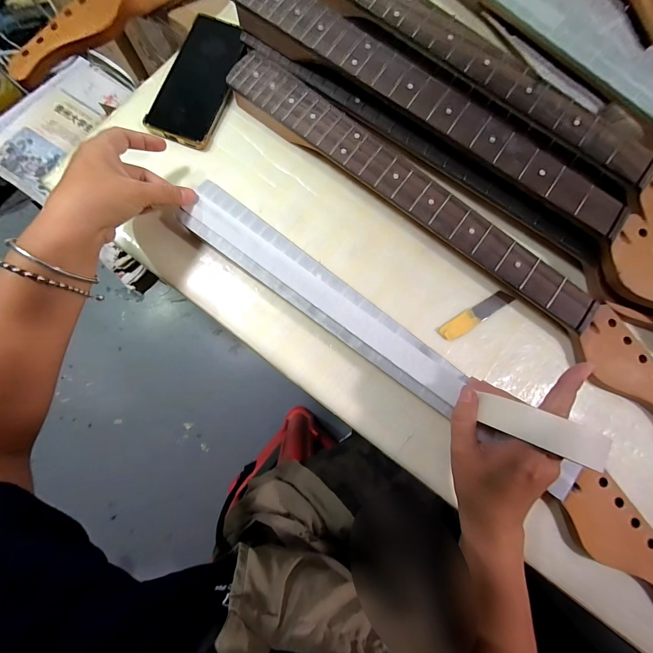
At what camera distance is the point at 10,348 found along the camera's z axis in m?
0.211

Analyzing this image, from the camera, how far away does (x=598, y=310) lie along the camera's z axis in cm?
30.9

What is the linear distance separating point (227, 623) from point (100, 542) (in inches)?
45.04

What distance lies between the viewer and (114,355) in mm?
1016

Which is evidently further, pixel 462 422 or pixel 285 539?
pixel 285 539

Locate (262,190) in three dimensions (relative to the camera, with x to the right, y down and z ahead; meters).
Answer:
(-0.075, -0.158, 0.331)

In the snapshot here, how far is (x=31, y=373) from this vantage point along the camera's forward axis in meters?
0.224

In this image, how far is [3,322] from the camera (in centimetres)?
20.6

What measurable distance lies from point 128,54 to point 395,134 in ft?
1.750

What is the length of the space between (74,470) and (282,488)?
37.76 inches

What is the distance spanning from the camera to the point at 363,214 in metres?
0.319

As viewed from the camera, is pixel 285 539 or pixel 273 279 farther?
pixel 285 539

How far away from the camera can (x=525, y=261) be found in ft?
1.007

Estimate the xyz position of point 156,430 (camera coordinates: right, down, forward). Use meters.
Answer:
(-0.622, 0.383, 1.038)

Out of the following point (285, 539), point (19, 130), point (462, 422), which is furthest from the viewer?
point (19, 130)

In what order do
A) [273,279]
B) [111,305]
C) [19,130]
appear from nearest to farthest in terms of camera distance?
[273,279] → [19,130] → [111,305]

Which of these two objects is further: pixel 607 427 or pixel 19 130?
pixel 19 130

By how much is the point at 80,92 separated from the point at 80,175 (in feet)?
1.957

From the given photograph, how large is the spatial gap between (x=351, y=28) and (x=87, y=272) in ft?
1.189

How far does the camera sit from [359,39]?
30.1 centimetres

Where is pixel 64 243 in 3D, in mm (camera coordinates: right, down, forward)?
(-196, -62, 212)

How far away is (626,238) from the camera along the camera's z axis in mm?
302

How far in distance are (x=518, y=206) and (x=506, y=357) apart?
6.57 inches
